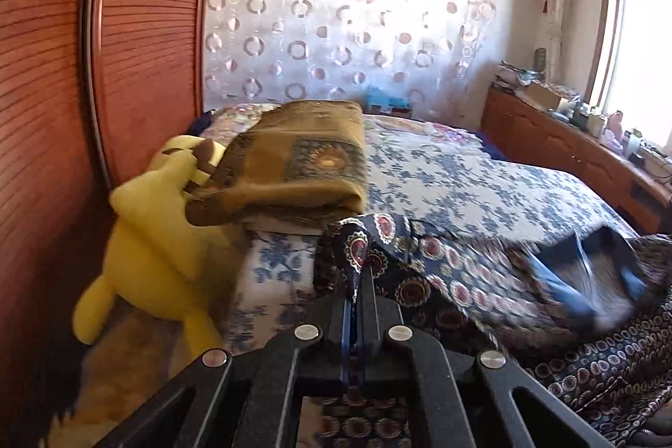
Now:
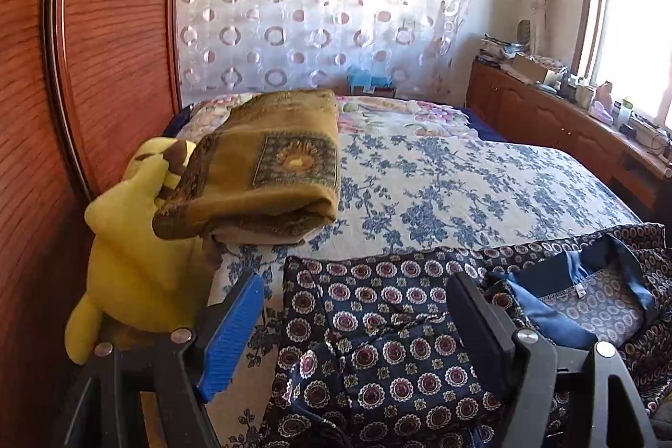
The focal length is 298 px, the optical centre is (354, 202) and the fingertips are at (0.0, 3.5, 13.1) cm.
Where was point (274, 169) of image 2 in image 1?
[307, 167]
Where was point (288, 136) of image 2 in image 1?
[320, 139]
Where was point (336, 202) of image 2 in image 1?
[364, 199]
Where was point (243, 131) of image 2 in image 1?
[277, 132]
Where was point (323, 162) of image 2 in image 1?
[353, 164]
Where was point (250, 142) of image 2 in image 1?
[283, 142]
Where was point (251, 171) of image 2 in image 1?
[285, 167]
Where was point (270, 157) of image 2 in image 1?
[304, 156]
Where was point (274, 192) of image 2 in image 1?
[307, 186]
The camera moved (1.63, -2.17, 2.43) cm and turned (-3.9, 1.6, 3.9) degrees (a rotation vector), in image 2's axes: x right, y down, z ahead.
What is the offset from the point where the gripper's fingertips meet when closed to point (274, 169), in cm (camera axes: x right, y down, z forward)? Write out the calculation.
In image 1: (307, 167)
Lens distortion: too large to triangulate
Estimated depth ≈ 27.7 cm
Right of the camera ≈ -7.7 cm
Down from the camera ≈ -3.1 cm
From the fingertips = (right, down, depth) - fingertips = (-7.7, -3.1, 27.7) - (0.0, 3.5, 13.1) = (-7.7, -6.6, 14.6) cm
Between the fingers? no
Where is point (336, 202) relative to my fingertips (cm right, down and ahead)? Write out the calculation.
In image 1: (364, 199)
Lens distortion: small
Without the rotation = (364, 199) rotated by (3.9, -1.6, -3.9) degrees = (355, 178)
Parallax in y = 178 - 202 = -24 px
Pixels from centre = 178 - 202 = -24 px
Depth = (focal length · move down - pixels from centre · move ahead) / parallax = (298 · (-2.17) - (-24) · 2.43) / (-24) = (-646.66 - (-58.32)) / (-24) = -588.34 / (-24) = 24.5 cm
Right of the camera = (x - centre x) · depth / focal length = (336 - 354) · 24.5 / 298 = -1.5 cm
Down from the camera = (y - centre y) · depth / focal length = (202 - 202) · 24.5 / 298 = 0.0 cm
From the fingertips = (right, down, depth) - fingertips = (-1.5, 0.0, 24.5) - (0.0, 3.5, 13.1) = (-1.5, -3.5, 11.4) cm
Between the fingers? no
